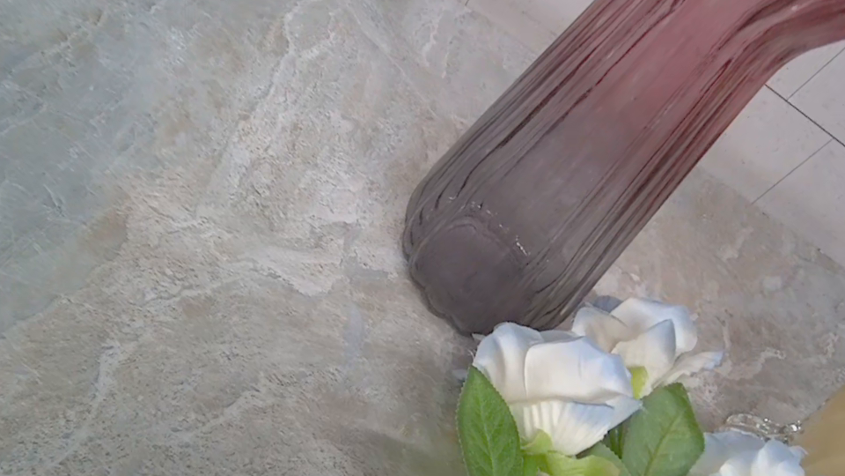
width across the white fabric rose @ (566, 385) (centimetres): 4.6
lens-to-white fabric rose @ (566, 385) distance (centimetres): 25.3
